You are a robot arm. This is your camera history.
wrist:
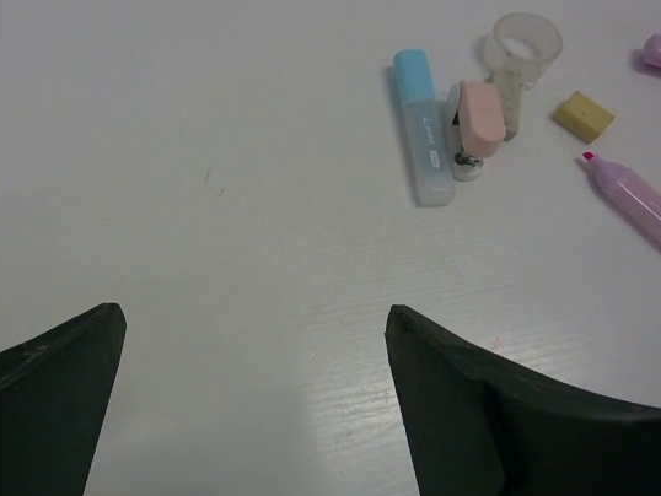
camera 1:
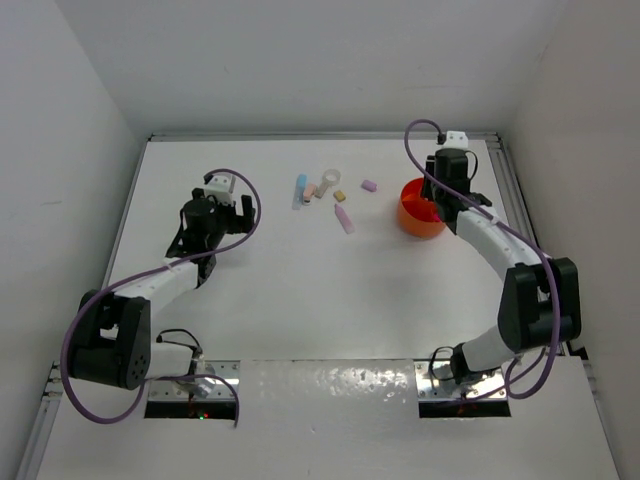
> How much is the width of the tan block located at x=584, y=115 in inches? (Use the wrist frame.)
1.3
